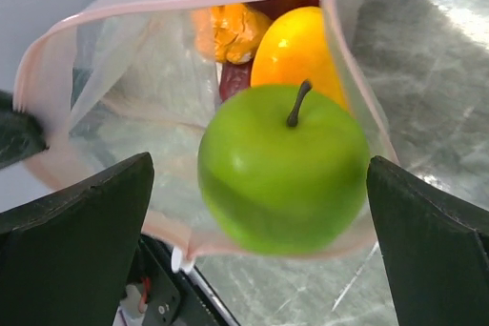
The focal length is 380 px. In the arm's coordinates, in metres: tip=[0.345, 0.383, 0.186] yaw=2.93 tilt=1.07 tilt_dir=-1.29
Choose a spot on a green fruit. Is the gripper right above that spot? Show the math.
Green fruit: pixel (283, 186)
Going straight down, the gripper lands at: (257, 163)
Error right in the image ≈ 0.012 m
Error up in the image ≈ -0.009 m
Image right, in the arm's axes = (cos(yaw), sin(yaw)) = (cos(2.93), sin(2.93)) = (-0.978, 0.210)
Image up, in the arm's axes = (-sin(yaw), cos(yaw)) = (-0.210, -0.978)
Move = error right × image right + error up × image up = 0.012 × (-0.978, 0.210) + (-0.009) × (-0.210, -0.978) = (-0.010, 0.011) m
Goal = tip + move = (0.345, 0.383) + (-0.010, 0.011) = (0.335, 0.394) m
Distance to move = √((-0.010)² + 0.011²) = 0.015 m
Lined up (within 0.02 m)? 0.015 < 0.02, so yes
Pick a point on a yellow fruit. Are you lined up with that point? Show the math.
Yellow fruit: pixel (294, 54)
Going straight down, the gripper lands at: (257, 163)
Error right in the image ≈ -0.029 m, ignoring height (the point only appears right of the landing spot because of the viewpoint)
Error up in the image ≈ 0.054 m
Image right, in the arm's axes = (cos(yaw), sin(yaw)) = (cos(2.93), sin(2.93)) = (-0.978, 0.210)
Image up, in the arm's axes = (-sin(yaw), cos(yaw)) = (-0.210, -0.978)
Move = error right × image right + error up × image up = -0.029 × (-0.978, 0.210) + 0.054 × (-0.210, -0.978) = (0.017, -0.059) m
Goal = tip + move = (0.345, 0.383) + (0.017, -0.059) = (0.362, 0.324) m
Distance to move = √(0.017² + (-0.059)²) = 0.061 m
Lined up (within 0.02 m)? 0.061 ≥ 0.02, so no
